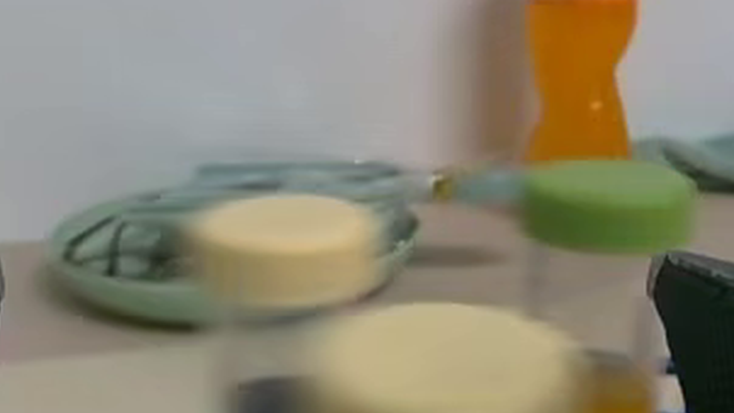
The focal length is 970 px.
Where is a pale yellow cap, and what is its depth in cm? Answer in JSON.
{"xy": [445, 404], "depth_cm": 11.8}
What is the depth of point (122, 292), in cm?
45.6
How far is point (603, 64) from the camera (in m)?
0.550
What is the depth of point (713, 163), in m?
0.616
